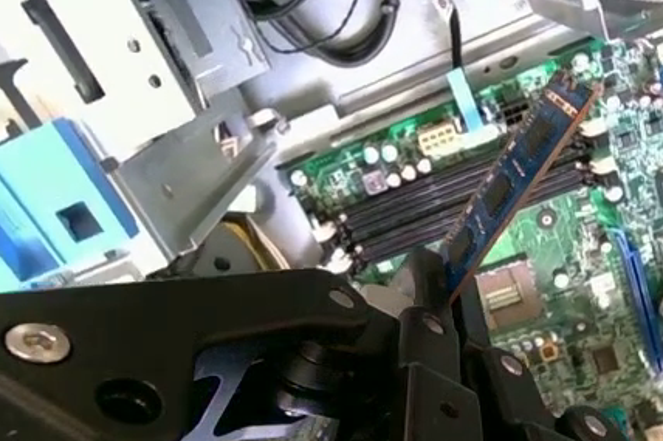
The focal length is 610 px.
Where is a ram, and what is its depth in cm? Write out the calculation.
Location: (522, 174)
Opposite edges: (446, 277), (577, 84)
Span in the image = √((577 − 446)² + (277 − 84)²) = 233 px
True span ≈ 5.1 cm
Depth = focal length × true span / span in the image = 610 × 5.1 / 233 = 13.4 cm
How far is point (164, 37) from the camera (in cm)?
26.2
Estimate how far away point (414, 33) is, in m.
0.311
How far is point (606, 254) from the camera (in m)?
0.353
